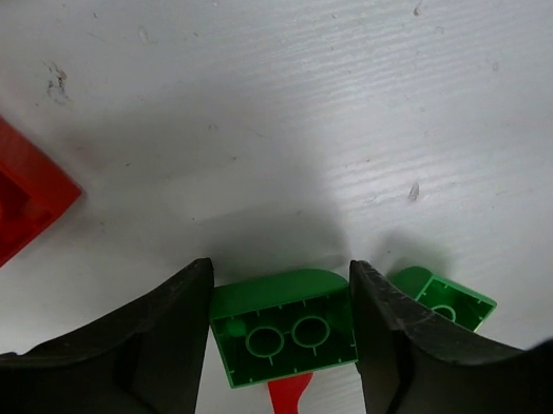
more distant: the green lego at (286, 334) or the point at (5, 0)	The green lego at (286, 334).
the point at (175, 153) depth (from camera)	13 cm.
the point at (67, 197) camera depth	12 cm.
